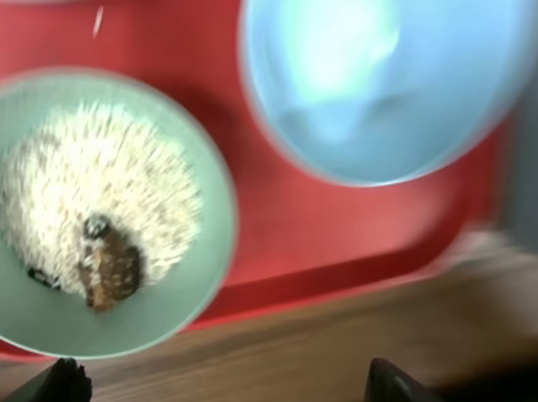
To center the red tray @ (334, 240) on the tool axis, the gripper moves 6.1 centimeters right and 3.7 centimeters down.
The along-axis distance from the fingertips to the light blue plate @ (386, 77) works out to 14.8 centimeters.
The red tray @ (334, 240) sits 16.0 centimeters from the gripper's fingertips.
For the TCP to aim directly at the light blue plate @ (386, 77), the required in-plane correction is 7.8 centimeters right and 5.0 centimeters up.
